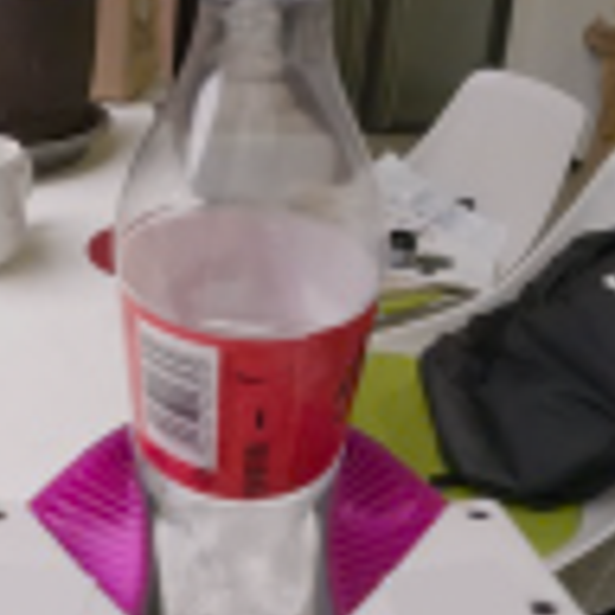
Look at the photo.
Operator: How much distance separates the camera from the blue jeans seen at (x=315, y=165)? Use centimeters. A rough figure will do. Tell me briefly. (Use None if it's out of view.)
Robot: None
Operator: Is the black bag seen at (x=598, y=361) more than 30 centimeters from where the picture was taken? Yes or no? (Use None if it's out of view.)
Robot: yes
